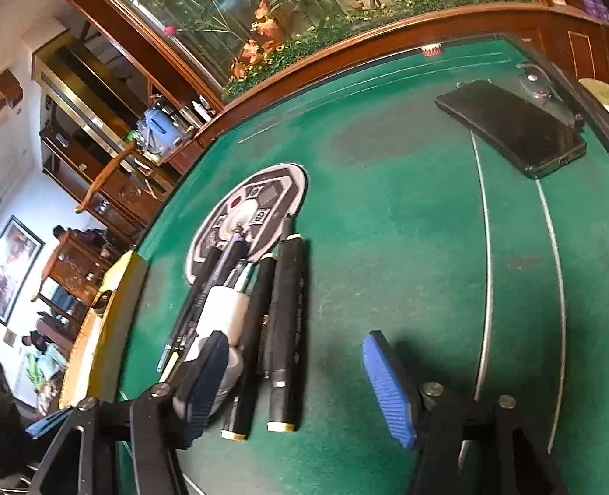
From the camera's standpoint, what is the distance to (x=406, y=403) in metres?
0.07

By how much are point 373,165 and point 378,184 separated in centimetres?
3.0

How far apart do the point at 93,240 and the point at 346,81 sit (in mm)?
4038

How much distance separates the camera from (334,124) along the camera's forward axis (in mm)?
344

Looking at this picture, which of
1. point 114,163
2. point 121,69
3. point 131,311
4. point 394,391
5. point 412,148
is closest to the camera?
point 394,391

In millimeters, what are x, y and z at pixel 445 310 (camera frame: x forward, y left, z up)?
(127, -76, -33)

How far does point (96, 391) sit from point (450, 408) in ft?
1.24

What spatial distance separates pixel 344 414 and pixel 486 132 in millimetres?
233

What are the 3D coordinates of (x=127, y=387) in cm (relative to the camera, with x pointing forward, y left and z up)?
(25.3, 22.6, -17.5)

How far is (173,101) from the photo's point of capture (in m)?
1.41

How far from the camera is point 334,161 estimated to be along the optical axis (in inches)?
11.08

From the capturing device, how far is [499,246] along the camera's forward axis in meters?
0.13

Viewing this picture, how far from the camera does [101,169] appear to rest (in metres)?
2.94

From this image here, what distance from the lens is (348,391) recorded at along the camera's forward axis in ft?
0.42

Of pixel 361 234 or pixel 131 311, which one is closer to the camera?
pixel 361 234

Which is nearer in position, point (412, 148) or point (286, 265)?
point (286, 265)

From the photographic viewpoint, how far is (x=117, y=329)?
1.024ft

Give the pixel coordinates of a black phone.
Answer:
[512,128]
